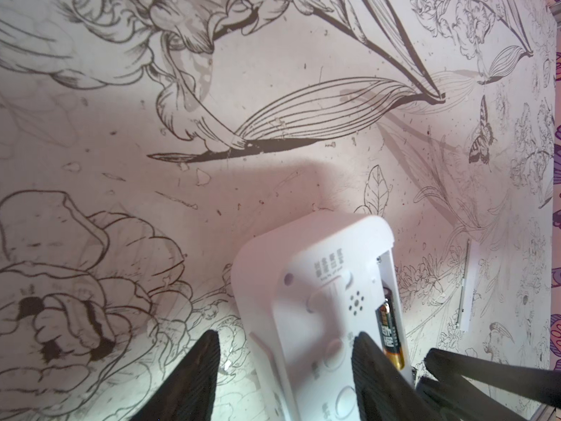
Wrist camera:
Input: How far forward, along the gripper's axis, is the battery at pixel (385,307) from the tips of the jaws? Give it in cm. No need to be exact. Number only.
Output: 3
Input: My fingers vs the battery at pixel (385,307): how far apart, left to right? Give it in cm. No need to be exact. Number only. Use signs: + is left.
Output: -5
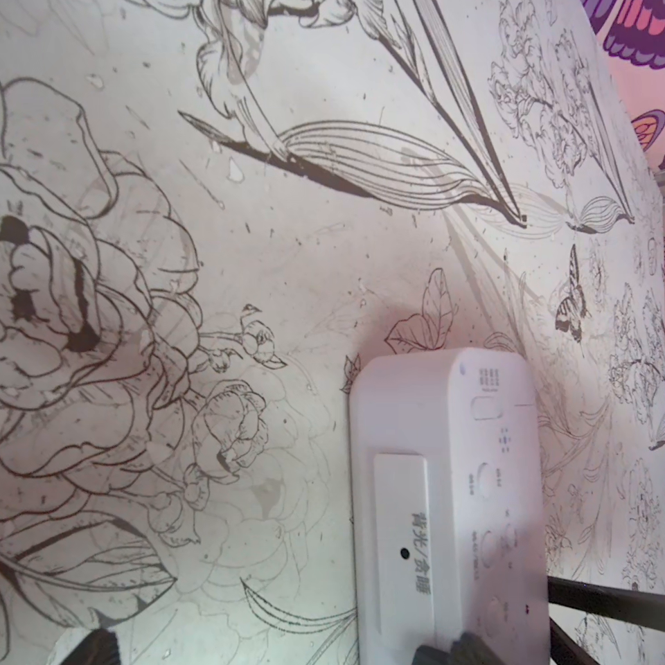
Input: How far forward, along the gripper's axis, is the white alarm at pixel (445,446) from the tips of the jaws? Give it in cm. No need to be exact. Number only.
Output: 7
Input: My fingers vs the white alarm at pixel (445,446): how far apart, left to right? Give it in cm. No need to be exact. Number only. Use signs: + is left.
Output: -5
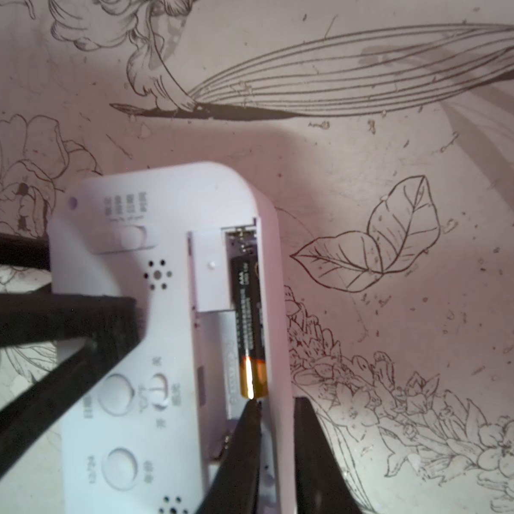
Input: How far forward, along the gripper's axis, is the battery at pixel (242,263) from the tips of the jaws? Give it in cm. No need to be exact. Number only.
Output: 2
